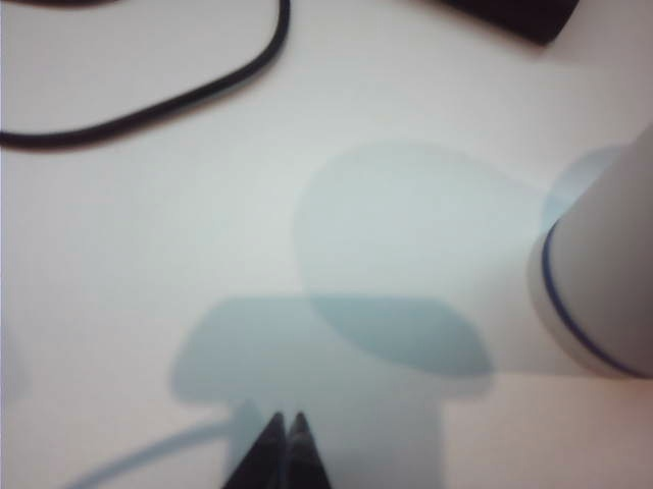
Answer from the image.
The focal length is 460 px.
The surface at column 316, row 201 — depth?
Approximately 5.7 in.
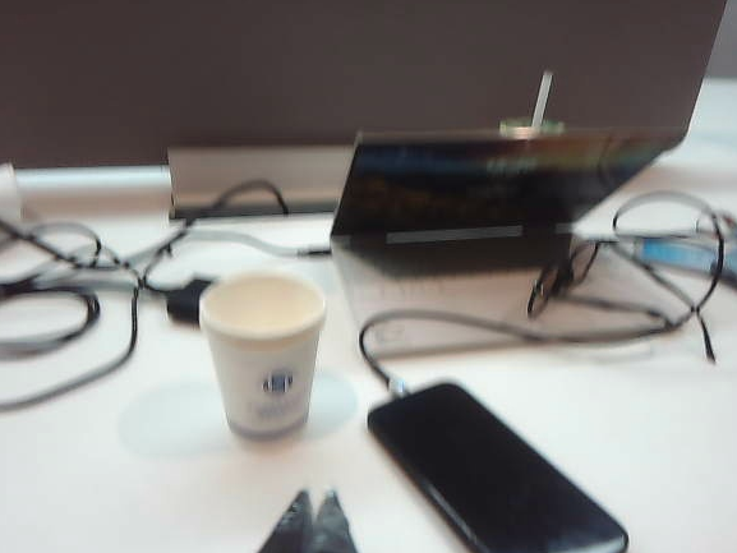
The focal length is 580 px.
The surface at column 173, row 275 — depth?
Approximately 22.5 in.
